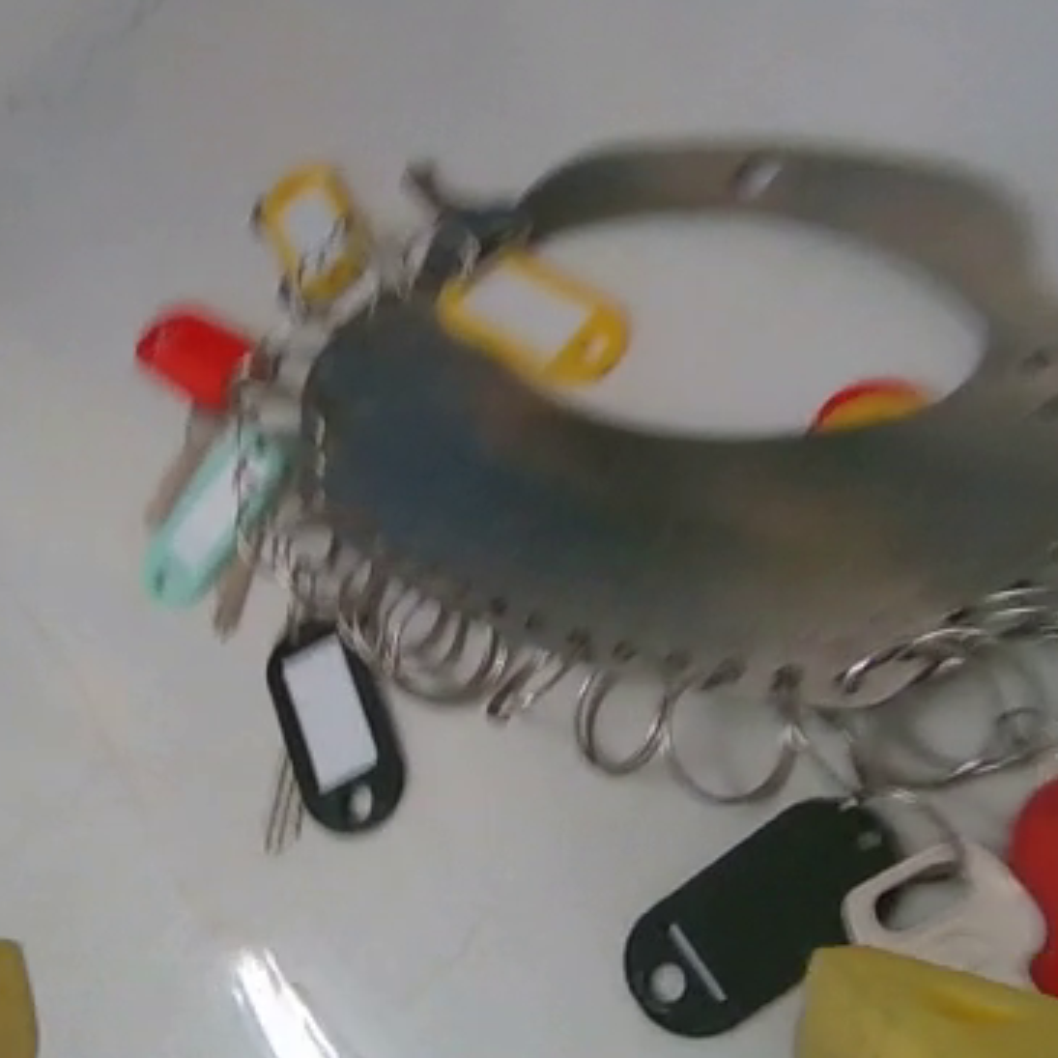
Suppose a bug flipped the camera feed horizontally. Would the yellow-tagged key at <526, 311> then show up to the left or right of the black-tagged key at <731, 937>?
A) right
B) left
Answer: A
Suppose someone pokes the black-tagged key at <731, 937> so it slides right in the picture; does it go toward the centre or away from the centre of the frame?
A) away from the centre
B) toward the centre
Answer: A
